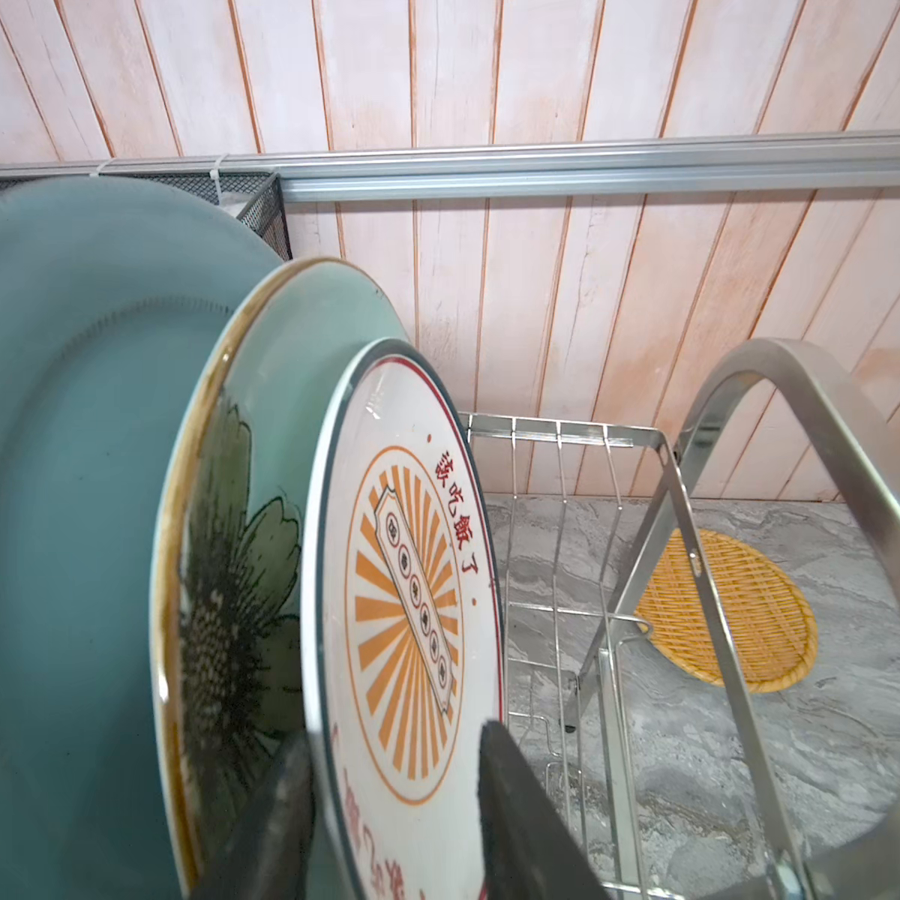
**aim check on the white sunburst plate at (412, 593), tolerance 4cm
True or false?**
true

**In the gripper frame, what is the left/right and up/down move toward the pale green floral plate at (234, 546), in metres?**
Move the gripper 0.032m left and 0.026m up.

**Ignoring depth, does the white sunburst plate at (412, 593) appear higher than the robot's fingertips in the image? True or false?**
True.

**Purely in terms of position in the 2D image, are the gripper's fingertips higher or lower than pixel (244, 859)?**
The gripper's fingertips are higher in the 2D image.

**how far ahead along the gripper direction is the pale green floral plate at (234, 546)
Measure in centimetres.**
Around 2.6cm to go.

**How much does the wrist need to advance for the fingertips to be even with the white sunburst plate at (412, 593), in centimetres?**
Looks like 7.1cm.

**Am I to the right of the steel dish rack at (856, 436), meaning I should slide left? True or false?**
false

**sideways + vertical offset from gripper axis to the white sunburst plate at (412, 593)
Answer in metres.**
It's 0.008m right and 0.024m down.

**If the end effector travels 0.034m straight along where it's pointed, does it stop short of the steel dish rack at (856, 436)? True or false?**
true

